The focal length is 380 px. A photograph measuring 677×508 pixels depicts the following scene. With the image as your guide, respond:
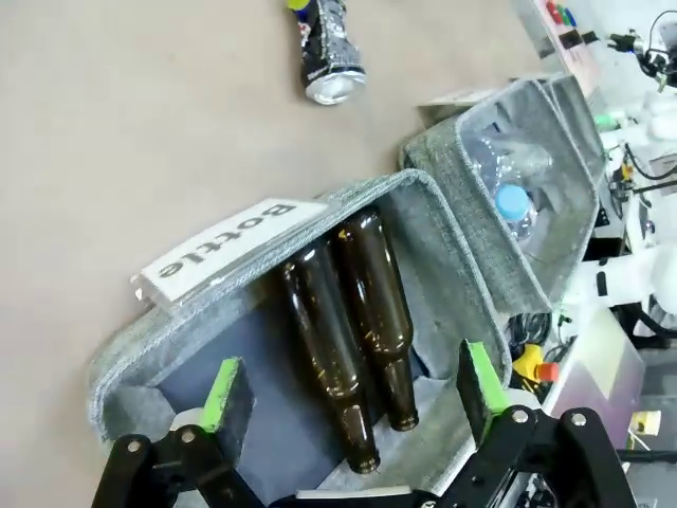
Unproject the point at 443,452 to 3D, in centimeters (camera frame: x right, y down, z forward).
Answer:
(9.0, 16.5, 29.3)

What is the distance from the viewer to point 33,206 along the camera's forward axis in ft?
0.62

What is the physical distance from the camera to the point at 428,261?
0.33m

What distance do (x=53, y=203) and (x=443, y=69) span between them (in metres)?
0.49

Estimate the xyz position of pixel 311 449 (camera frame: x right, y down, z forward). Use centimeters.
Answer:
(-2.2, 15.4, 28.6)

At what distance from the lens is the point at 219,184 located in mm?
274

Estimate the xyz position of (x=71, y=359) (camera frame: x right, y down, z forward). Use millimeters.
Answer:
(-170, 63, 197)

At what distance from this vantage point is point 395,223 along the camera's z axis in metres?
0.33

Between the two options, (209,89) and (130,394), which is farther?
(209,89)

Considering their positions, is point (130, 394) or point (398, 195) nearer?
point (130, 394)

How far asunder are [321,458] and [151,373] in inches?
6.22

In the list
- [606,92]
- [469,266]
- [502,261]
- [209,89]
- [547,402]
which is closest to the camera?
[209,89]

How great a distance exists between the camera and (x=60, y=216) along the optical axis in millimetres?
202

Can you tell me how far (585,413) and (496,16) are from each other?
2.777ft

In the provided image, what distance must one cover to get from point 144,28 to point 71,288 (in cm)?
21.0

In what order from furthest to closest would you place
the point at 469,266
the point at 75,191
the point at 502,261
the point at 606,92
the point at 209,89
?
1. the point at 606,92
2. the point at 502,261
3. the point at 469,266
4. the point at 209,89
5. the point at 75,191

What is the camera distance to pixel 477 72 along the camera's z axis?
1.773ft

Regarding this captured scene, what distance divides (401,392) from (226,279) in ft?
0.60

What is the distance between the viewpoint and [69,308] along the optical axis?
0.657 feet

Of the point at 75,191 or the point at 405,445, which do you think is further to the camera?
the point at 405,445

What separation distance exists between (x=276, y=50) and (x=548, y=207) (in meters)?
0.48

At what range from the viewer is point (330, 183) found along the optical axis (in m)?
0.34

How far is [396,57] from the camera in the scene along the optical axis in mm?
419
